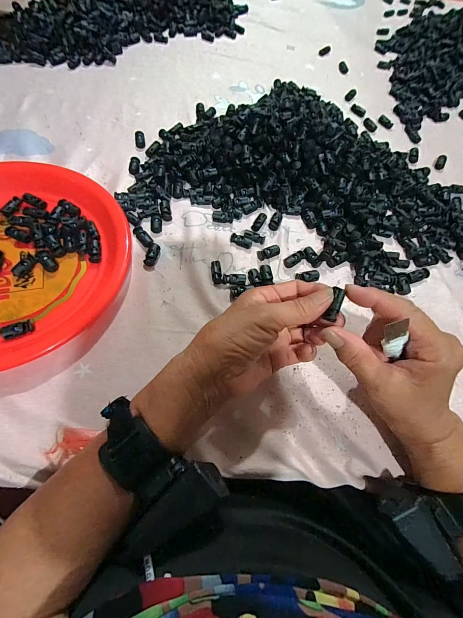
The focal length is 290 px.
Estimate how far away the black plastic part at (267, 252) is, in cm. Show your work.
Opposite edges: (257, 257), (280, 249)
Real size ≈ 3.0 cm
Apparent size = sqrt((280 - 257)^2 + (257 - 249)^2) = 24 px
Distance = focal length * real size / apparent size = 290 * 3.0 / 24 = 36.2 cm
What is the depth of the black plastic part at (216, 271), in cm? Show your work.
Opposite edges: (215, 260), (218, 285)
Real size ≈ 3.0 cm
Apparent size = sqrt((218 - 215)^2 + (285 - 260)^2) = 25 px
Distance = focal length * real size / apparent size = 290 * 3.0 / 25 = 34.8 cm
